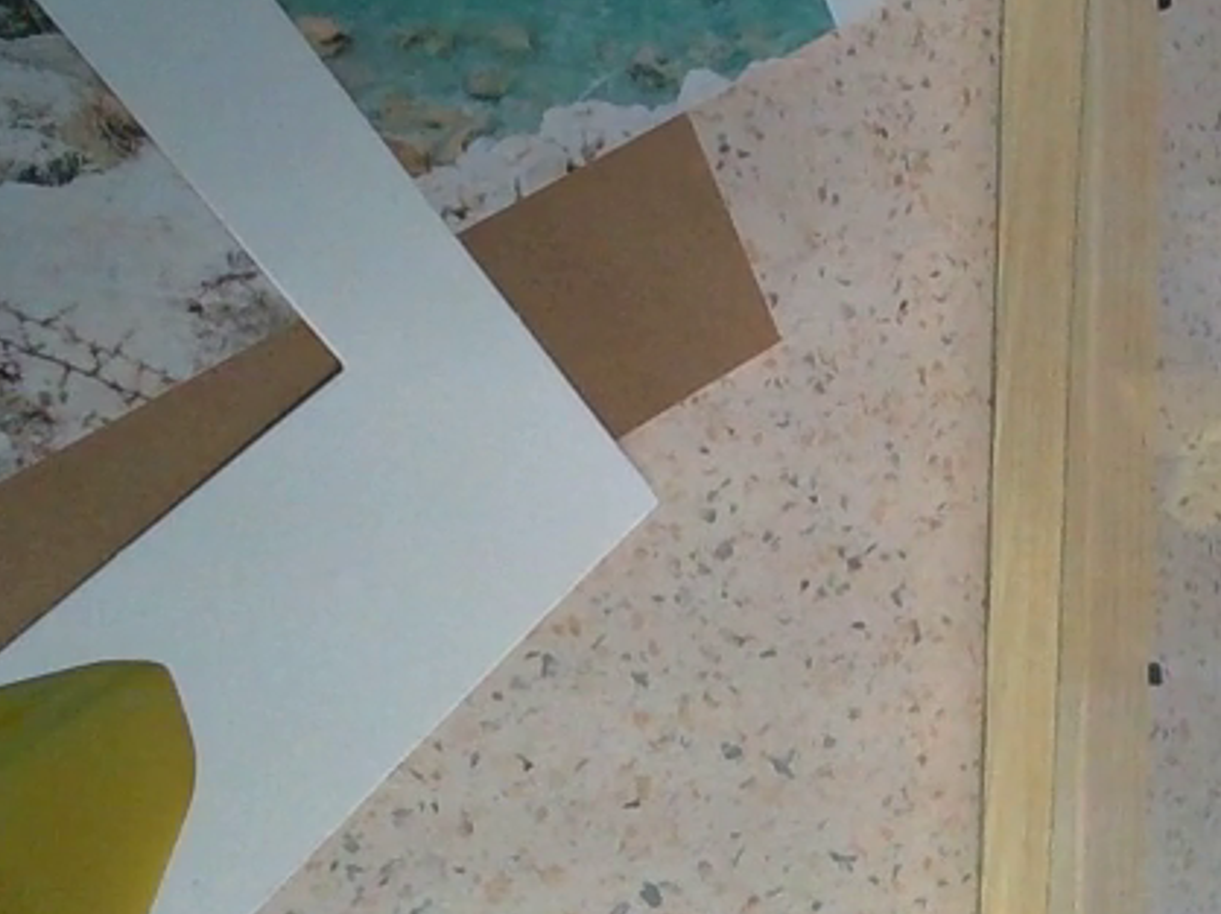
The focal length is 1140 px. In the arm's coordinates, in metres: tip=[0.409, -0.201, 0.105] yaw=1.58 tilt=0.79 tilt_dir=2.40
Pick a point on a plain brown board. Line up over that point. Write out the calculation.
Plain brown board: pixel (623, 264)
Where the gripper would land: (404, 580)
Error right in the image: about 0.034 m
Error up in the image: about 0.050 m
Image right, in the arm's axes = (cos(yaw), sin(yaw)) = (cos(1.58), sin(1.58)) = (-0.009, 1.000)
Image up, in the arm's axes = (-sin(yaw), cos(yaw)) = (-1.000, -0.009)
Move = error right * image right + error up * image up = 0.034 * (-0.009, 1.000) + 0.050 * (-1.000, -0.009) = (-0.050, 0.034) m
New position = tip + move = (0.409, -0.201) + (-0.050, 0.034) = (0.359, -0.167) m
Distance to move = sqrt((-0.050)^2 + 0.034^2) = 0.060 m
Already lined up (within 0.02 m)? 0.060 >= 0.02, so no
